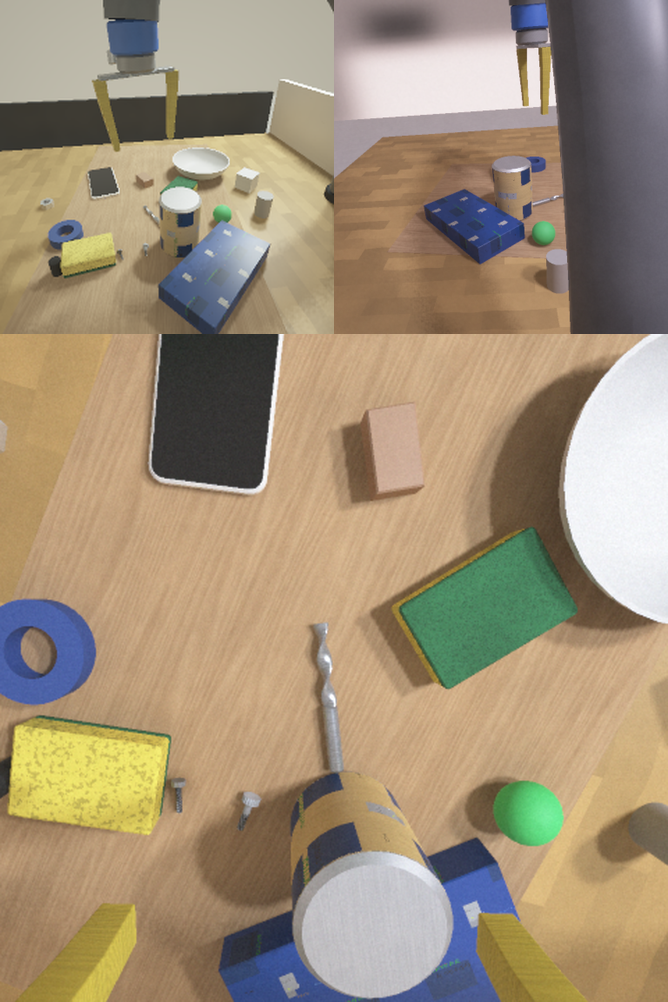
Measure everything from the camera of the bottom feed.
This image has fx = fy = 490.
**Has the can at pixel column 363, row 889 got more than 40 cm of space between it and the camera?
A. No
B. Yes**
A. No

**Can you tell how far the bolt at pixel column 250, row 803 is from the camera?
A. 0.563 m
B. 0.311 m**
B. 0.311 m

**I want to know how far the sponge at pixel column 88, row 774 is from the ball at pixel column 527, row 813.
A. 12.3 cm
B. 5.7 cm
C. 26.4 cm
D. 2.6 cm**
C. 26.4 cm

